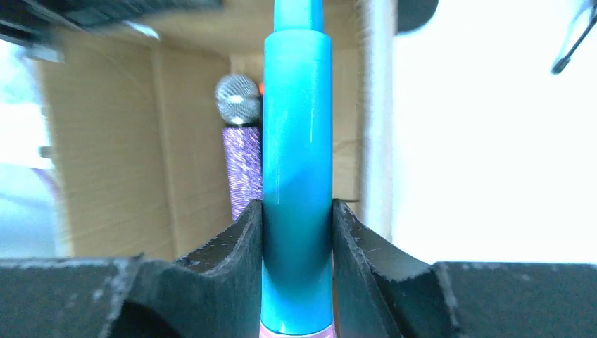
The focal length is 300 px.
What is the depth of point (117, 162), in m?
0.256
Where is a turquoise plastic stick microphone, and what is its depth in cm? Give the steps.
Pixel: (297, 313)
Endpoints: (263, 168), (331, 168)
Span in pixels = 331 − 263 = 68 px
Actual span ≈ 3.2 cm
Distance from the camera = focal length × actual span ÷ span in pixels = 300 × 3.2 ÷ 68 = 14.1 cm
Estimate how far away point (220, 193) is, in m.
0.362
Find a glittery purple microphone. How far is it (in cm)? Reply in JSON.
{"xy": [237, 91], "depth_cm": 33.2}
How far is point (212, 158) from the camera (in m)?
0.350
